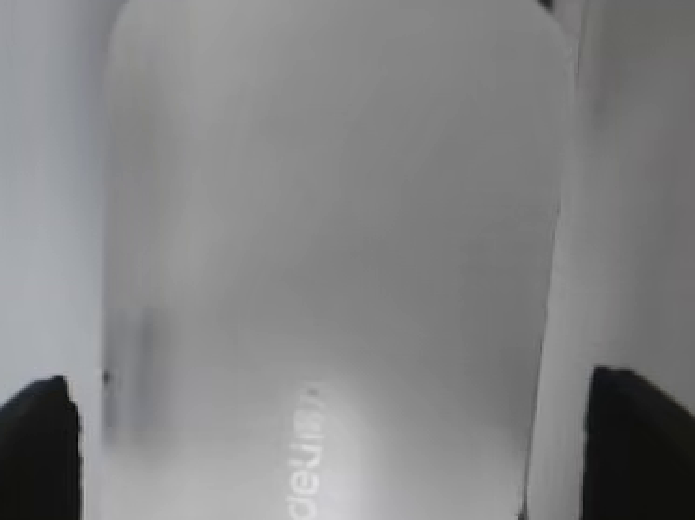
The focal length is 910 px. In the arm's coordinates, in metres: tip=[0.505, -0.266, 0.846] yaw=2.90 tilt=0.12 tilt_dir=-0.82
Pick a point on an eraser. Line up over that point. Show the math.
Eraser: pixel (332, 336)
Spot straight below the gripper: (335, 374)
Offset right in the picture ≈ -0.001 m
Offset up in the picture ≈ 0.006 m
Picture right, in the arm's axes = (cos(yaw), sin(yaw)) = (cos(2.90), sin(2.90)) = (-0.971, 0.239)
Picture up, in the arm's axes = (-sin(yaw), cos(yaw)) = (-0.239, -0.971)
Move = offset right * picture right + offset up * picture up = -0.001 * (-0.971, 0.239) + 0.006 * (-0.239, -0.971) = (0.000, -0.006) m
New position = tip + move = (0.505, -0.266) + (0.000, -0.006) = (0.505, -0.272) m
Length of the move = sqrt(0.000^2 + (-0.006)^2) = 0.006 m
Already lined up (within 0.02 m)? 0.006 < 0.02, so yes
